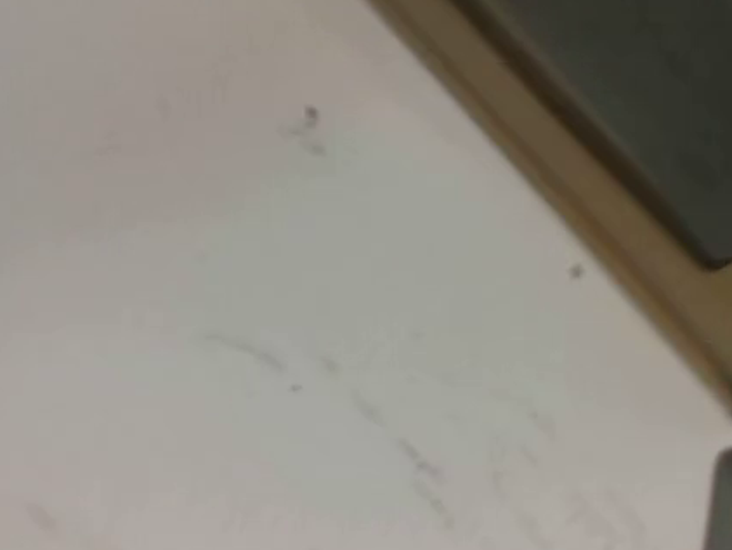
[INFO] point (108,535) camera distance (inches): 10.9
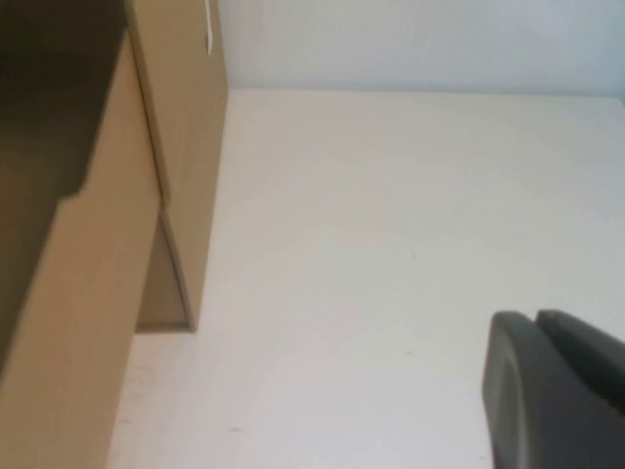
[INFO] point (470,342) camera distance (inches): 18.4
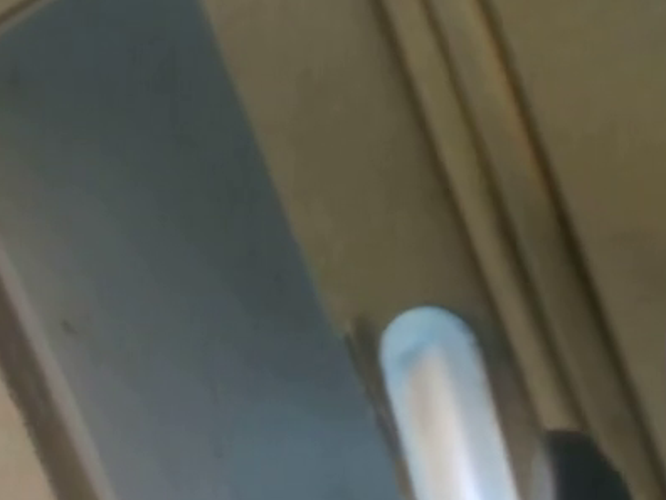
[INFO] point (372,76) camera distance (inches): 5.6
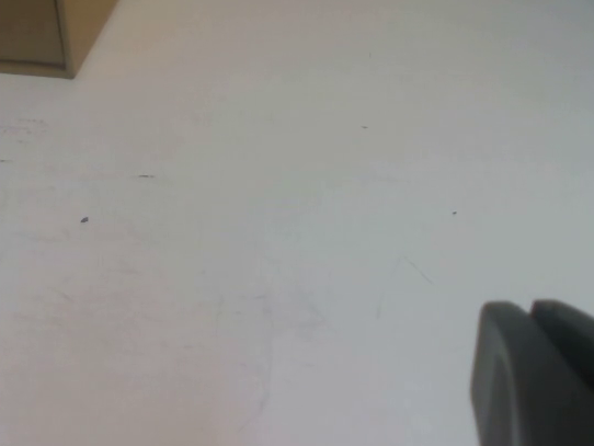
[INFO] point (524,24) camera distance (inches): 22.1
